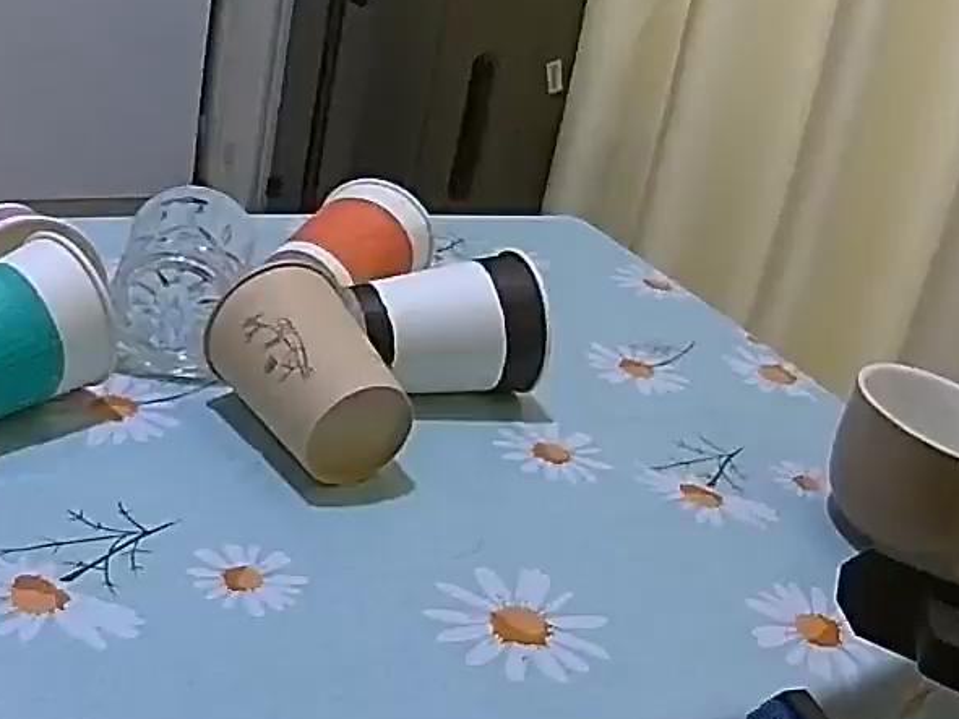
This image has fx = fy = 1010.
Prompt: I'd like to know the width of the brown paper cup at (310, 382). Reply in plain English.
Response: I'd estimate 5.8 centimeters.

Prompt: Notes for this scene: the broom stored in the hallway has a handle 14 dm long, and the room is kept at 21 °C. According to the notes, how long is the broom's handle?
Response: 14 dm

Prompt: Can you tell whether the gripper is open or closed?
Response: Not clearly; it's only partly in view

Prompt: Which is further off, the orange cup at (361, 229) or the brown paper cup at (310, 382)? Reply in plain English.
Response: the orange cup

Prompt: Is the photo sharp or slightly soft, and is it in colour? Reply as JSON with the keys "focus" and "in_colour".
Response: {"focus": "slightly soft", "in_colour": true}

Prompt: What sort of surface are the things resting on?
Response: A table with a light blue daisy-print cloth

